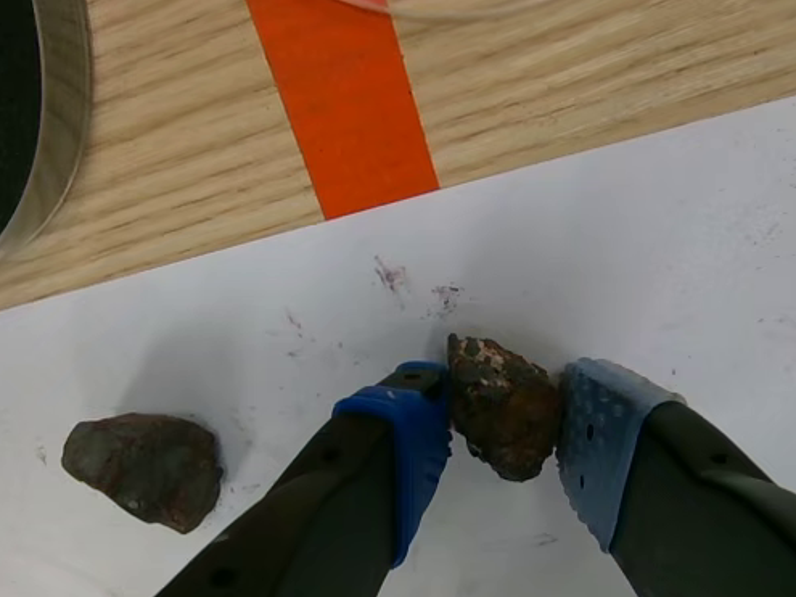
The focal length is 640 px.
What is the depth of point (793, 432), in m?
0.117
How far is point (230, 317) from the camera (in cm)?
11.3
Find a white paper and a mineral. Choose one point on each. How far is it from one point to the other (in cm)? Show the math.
White paper: at (767, 235), depth ≈ 10.3 cm
Mineral: at (497, 404), depth ≈ 10.7 cm
Gap in the image plane ≈ 5.2 cm
Depth gap = 10.7 - 10.3 = 0.4 cm
Distance = √(gap in the image plane² + depth gap²) = √(5.2² + 0.4²) = 5.2 cm
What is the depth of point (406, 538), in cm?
12.4
